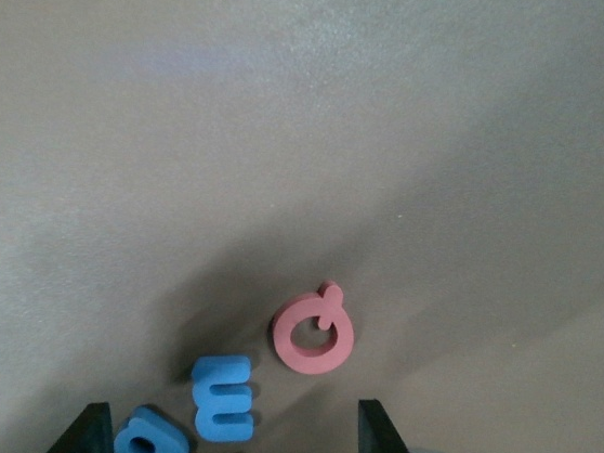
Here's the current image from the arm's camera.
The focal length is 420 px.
(1) In the tool frame, what is the left/right and up/down move toward the blue lower-case letter at (152, 442)?
A. left by 3.8 centimeters / down by 2.5 centimeters
B. right by 3.8 centimeters / up by 2.5 centimeters
C. left by 3.8 centimeters / up by 2.5 centimeters
D. right by 3.8 centimeters / down by 2.5 centimeters
Solution: A
